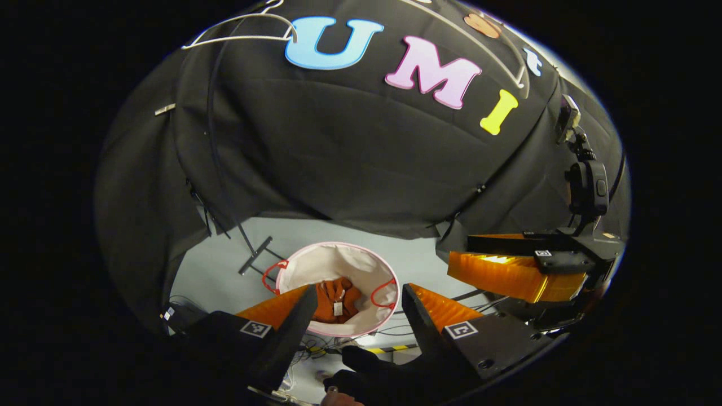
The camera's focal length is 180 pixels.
Q: From where the camera stands, is the spot at pixel [418, 146] or the spot at pixel [271, 222] closer?
A: the spot at pixel [418, 146]
Q: Checking: how far is the spot at pixel [258, 104] from my camera right now? Roughly is fine.
A: about 0.50 m
Q: What distance is there between the spot at pixel [243, 184] and the spot at pixel [403, 225]? Roughly is fine.
A: about 0.97 m
Q: Give me the depth of the spot at pixel [403, 225]. Roughly is fine.
A: about 1.11 m
Q: Check which of the spot at pixel [368, 80] and the spot at pixel [243, 184] is farther from the camera.
A: the spot at pixel [243, 184]
